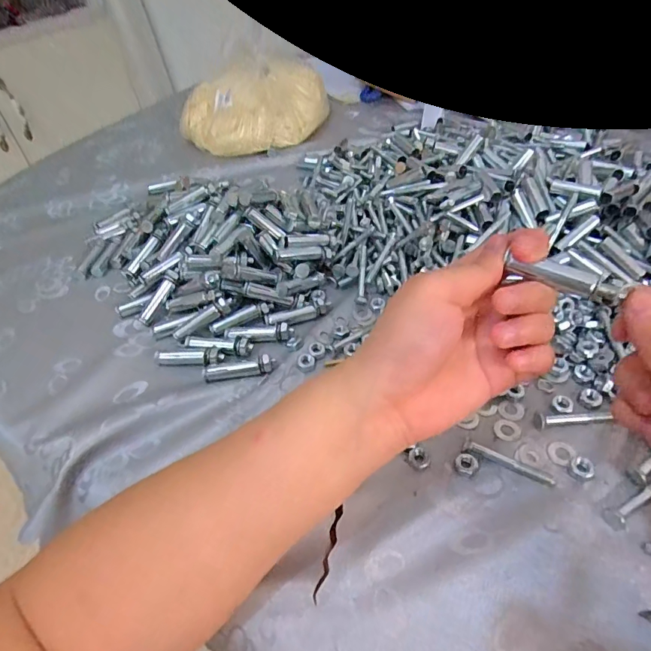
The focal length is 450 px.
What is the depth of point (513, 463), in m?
0.27
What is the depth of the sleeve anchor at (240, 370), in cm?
33.3
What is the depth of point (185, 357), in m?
0.34
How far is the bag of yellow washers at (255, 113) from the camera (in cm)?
59.7
